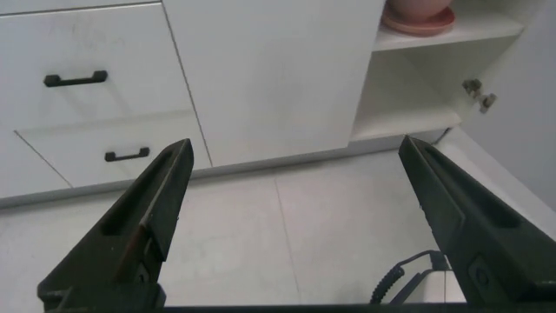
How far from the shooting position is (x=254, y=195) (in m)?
0.852

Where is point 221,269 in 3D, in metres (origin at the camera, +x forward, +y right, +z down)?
(0.716, -0.138, 0.274)

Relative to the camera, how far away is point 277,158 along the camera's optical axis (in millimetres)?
884

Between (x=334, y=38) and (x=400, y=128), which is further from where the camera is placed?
(x=400, y=128)

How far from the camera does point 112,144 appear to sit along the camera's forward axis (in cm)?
65.4

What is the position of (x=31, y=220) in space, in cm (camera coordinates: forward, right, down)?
(79.4, -69.5, 16.8)

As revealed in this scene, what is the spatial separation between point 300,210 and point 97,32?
0.624 metres

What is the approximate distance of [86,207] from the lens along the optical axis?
2.692 feet

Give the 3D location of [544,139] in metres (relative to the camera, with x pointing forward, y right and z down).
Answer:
(0.654, 0.631, -0.051)

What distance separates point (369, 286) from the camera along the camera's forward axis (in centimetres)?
68.7

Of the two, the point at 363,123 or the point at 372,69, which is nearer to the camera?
the point at 363,123

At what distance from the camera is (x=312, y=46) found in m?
0.567

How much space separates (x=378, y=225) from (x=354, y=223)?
0.225ft

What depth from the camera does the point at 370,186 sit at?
0.880 meters

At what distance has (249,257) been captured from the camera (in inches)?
28.94

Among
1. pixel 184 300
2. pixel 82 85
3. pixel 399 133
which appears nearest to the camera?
pixel 82 85

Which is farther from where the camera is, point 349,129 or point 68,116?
point 349,129

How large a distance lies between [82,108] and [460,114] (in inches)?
39.27

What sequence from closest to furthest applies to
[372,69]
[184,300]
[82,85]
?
1. [82,85]
2. [184,300]
3. [372,69]

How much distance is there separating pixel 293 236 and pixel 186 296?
303mm

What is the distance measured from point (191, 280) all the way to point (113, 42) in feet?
1.805

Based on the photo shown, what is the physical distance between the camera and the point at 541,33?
2.007 ft

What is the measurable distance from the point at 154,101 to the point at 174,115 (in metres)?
0.053
